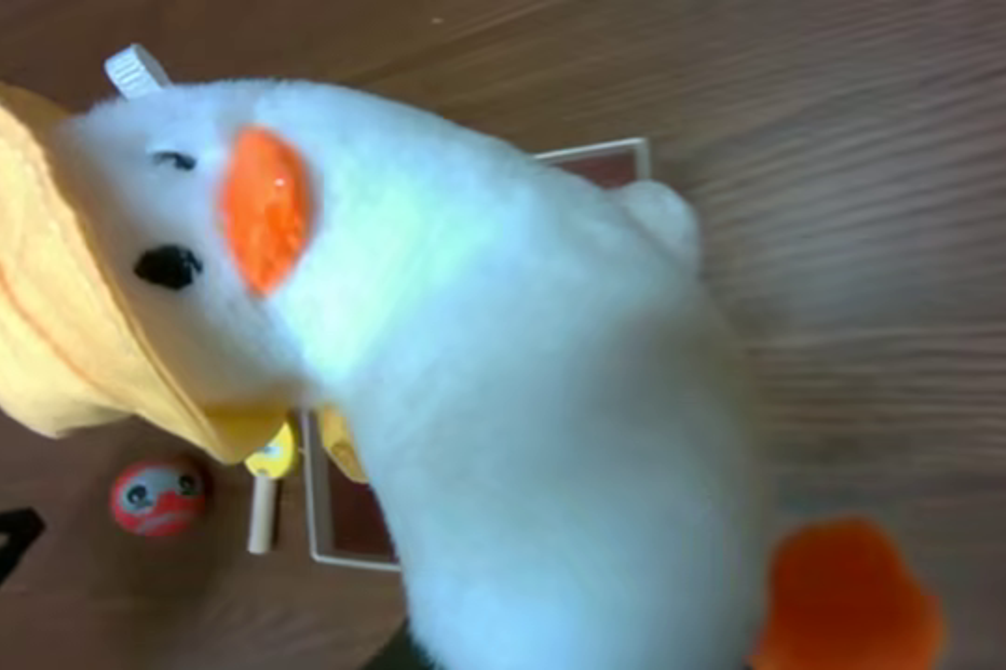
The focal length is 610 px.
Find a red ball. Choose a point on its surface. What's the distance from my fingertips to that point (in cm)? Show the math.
Where the fingertips would meet: at (556, 554), depth ~ 9.5 cm
Red ball: at (159, 492), depth ~ 43.0 cm
Forward = object depth - fingertip depth = 43.0 - 9.5 = 33.5 cm
Right of the fingertips ~ -28.6 cm
Down from the fingertips ~ 8.0 cm
Straight-line distance = sqrt(forward**2 + right**2 + down**2) = sqrt(33.5**2 + (-28.6)**2 + 8.0**2) = 44.8 cm
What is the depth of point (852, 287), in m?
0.303
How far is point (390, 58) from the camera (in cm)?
40.6
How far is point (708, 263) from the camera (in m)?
0.329
